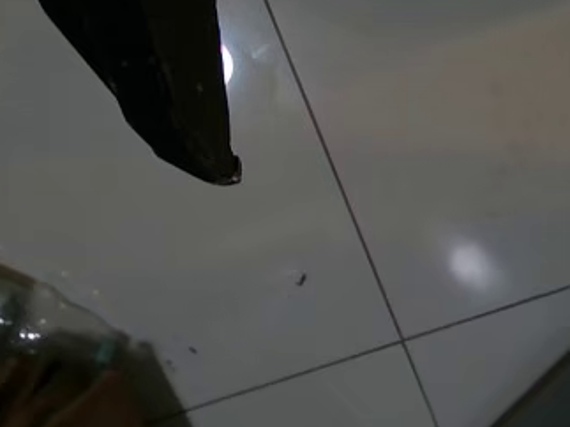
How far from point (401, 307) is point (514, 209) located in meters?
0.164

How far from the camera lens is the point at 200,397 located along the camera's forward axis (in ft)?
2.682

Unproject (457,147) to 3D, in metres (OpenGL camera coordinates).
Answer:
(0.170, 0.065, -0.680)

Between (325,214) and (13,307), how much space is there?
1.121 feet

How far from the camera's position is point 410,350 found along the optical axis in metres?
0.774

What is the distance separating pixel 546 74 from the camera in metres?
0.644

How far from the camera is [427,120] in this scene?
2.210 ft

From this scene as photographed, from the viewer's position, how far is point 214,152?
0.103 m

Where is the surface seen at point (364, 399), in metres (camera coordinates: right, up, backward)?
(0.092, -0.216, -0.800)

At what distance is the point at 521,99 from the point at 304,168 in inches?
8.74

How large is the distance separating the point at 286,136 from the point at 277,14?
114mm

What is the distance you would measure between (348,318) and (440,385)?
0.450ft

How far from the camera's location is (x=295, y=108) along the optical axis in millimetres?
685

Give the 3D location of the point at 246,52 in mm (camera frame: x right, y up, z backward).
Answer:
(-35, 149, -669)

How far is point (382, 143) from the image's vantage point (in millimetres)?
688

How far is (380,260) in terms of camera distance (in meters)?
0.739

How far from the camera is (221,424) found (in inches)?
32.52
